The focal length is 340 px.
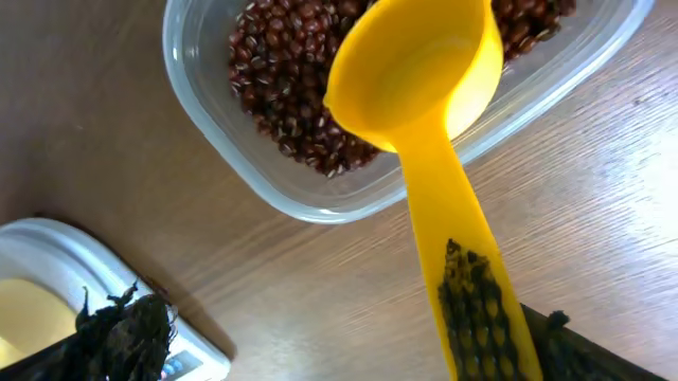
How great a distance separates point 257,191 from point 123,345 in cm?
8.2

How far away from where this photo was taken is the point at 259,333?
0.293 meters

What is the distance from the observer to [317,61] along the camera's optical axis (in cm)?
15.5

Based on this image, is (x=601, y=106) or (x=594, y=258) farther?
(x=594, y=258)

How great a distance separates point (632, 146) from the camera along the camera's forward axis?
6.87 inches

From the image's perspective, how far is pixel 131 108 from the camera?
0.772 feet

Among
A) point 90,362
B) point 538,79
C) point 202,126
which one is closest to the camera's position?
point 90,362

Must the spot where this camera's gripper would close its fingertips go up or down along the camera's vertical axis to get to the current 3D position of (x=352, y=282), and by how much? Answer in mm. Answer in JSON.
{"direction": "down", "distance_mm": 32}

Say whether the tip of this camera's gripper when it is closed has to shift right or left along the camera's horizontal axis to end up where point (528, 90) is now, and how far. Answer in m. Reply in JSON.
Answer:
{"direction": "right", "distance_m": 0.066}

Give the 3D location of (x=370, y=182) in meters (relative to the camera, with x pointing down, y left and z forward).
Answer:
(-0.003, -0.015, 0.149)

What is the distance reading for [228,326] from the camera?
11.73 inches

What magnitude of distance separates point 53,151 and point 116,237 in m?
0.082

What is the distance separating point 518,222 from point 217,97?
0.586ft

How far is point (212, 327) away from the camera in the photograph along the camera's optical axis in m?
0.304

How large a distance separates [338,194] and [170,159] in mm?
152

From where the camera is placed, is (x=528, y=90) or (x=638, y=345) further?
(x=638, y=345)

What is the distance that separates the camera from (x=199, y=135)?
0.231 meters

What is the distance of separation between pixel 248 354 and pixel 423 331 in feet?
0.520

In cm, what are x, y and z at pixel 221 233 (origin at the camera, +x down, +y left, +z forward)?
(3.3, 8.6, 25.9)

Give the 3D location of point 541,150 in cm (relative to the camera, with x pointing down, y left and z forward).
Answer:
(-2.1, -11.1, 18.5)

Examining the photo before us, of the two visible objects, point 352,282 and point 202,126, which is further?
point 352,282

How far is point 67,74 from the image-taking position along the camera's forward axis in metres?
0.237

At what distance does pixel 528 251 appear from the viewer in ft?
0.686

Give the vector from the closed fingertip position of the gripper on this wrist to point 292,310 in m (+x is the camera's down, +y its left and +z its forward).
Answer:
(0.061, 0.034, 0.178)

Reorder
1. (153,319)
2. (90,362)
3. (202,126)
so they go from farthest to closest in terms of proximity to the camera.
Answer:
(202,126), (153,319), (90,362)

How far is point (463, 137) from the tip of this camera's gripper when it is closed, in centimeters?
7.7

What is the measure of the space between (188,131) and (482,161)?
0.618ft
